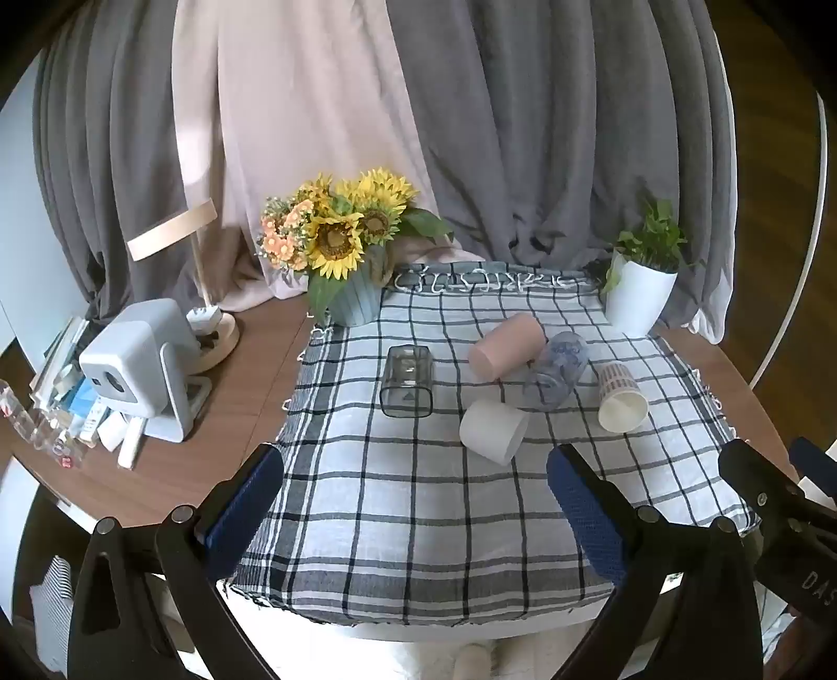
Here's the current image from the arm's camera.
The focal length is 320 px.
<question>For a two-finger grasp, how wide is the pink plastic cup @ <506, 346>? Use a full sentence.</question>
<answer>The real-world width of the pink plastic cup @ <506, 346> is close to 6.8 centimeters.</answer>
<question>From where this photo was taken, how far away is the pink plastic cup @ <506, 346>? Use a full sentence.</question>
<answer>As far as I can tell, the pink plastic cup @ <506, 346> is 44.7 centimeters from the camera.</answer>
